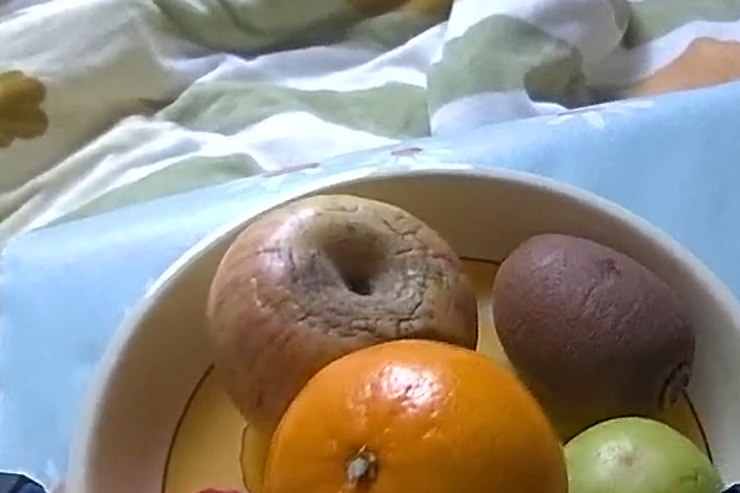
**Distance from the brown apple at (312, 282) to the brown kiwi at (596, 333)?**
8.0 centimetres.

